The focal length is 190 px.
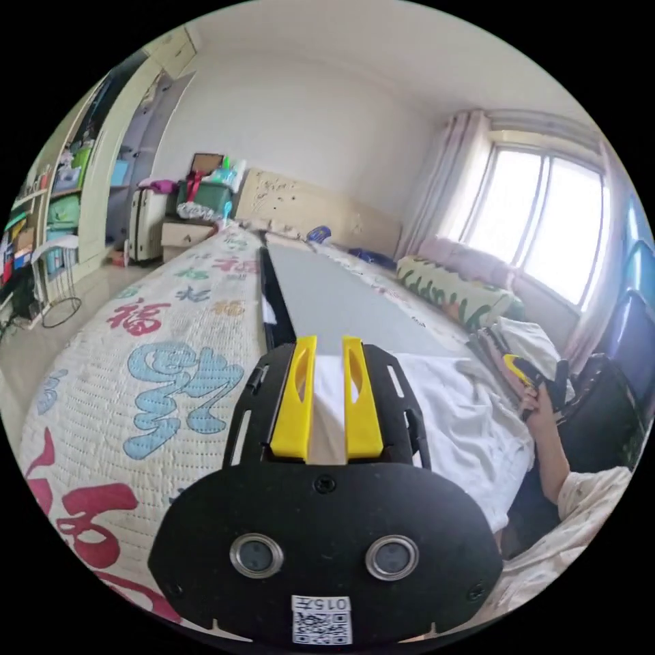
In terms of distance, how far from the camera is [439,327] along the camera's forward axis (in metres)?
0.778

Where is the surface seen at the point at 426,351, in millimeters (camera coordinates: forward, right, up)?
(479, 260, -44)

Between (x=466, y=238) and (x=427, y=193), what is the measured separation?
729 mm

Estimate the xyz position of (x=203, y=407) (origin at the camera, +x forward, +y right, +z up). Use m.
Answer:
(0.184, -0.146, -0.084)

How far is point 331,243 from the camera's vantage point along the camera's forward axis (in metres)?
2.147

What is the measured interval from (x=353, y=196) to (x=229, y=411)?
2.558 meters

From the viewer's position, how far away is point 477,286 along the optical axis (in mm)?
958

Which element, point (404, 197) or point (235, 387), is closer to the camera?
point (235, 387)

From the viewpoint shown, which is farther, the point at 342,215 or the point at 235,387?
the point at 342,215

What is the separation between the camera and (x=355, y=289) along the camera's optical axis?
0.754 m

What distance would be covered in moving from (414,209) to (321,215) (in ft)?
4.047

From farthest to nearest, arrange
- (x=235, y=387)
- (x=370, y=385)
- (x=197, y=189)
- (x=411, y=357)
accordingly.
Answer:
(x=197, y=189) → (x=411, y=357) → (x=235, y=387) → (x=370, y=385)

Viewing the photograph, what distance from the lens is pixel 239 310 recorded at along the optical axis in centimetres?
36.9

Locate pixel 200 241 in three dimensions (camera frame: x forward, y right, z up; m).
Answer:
(1.266, -1.072, 0.773)

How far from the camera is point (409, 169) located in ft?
6.191

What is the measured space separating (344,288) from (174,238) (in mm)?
1560

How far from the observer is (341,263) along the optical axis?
4.339 ft

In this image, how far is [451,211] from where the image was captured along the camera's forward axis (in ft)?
5.107

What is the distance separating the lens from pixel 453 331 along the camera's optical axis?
80.6 cm

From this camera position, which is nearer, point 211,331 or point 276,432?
point 276,432

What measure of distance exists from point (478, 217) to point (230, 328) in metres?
2.638

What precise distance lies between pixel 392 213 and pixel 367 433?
2.900m

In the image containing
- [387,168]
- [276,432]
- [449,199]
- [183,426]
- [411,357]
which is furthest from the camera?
[387,168]
